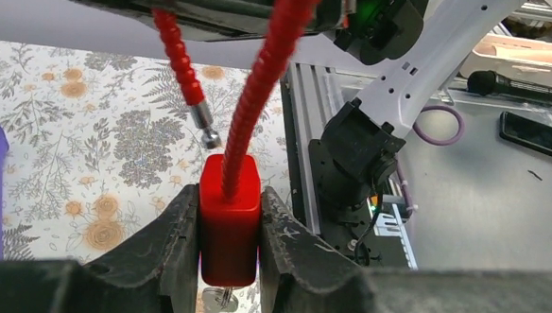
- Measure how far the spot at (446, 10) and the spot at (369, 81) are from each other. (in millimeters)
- 371 millimetres
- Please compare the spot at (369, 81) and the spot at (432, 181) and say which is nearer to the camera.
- The spot at (432, 181)
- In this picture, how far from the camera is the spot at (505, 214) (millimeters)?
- 630 millimetres
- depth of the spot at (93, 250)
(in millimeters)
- 451 millimetres
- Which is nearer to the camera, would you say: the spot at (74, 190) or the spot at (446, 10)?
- The spot at (446, 10)
